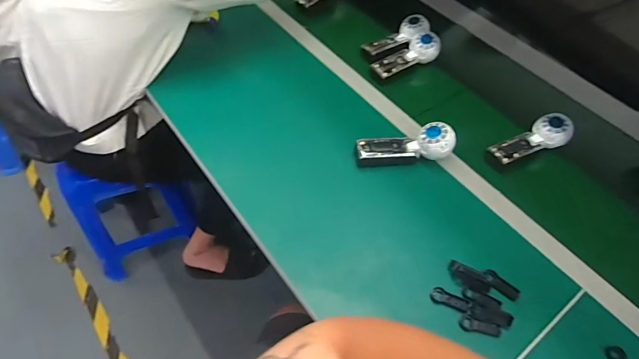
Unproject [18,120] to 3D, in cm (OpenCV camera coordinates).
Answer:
(-59.2, -11.4, 75.8)

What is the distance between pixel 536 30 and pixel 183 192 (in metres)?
1.158

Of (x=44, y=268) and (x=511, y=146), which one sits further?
(x=44, y=268)

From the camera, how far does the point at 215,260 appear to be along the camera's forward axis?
4.151ft

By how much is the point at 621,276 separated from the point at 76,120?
3.718 ft

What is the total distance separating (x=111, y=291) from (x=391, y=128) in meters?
1.096

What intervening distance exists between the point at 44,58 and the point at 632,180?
120.2 cm

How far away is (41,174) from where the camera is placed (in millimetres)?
1536

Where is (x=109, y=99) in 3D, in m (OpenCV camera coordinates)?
(-0.410, -0.154, 0.754)

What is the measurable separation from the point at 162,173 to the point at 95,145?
34.6cm

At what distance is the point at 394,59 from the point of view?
841 mm

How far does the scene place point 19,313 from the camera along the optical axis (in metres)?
1.154

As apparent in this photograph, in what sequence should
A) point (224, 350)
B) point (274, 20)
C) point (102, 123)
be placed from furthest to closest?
point (224, 350)
point (274, 20)
point (102, 123)

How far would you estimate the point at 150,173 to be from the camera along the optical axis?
3.756ft

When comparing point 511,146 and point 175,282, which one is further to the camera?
point 175,282

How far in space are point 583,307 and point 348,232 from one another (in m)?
0.356

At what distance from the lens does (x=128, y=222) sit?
1483mm

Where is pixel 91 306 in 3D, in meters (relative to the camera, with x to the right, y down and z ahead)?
(-0.746, 0.418, 1.228)

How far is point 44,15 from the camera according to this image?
67.5 cm

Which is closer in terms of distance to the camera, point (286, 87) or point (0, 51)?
point (286, 87)

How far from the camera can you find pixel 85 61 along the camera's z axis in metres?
0.691

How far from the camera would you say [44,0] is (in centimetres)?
68.4

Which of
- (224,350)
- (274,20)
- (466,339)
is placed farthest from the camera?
(224,350)
